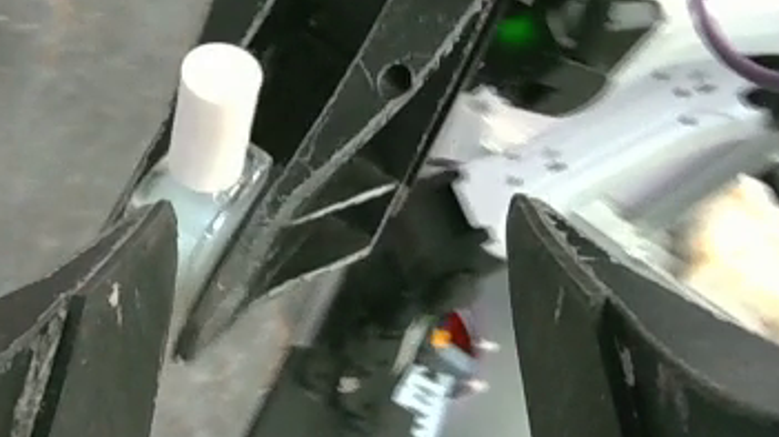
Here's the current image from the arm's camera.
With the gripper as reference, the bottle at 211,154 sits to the left.
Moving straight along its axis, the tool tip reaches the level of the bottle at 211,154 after 25 millimeters.
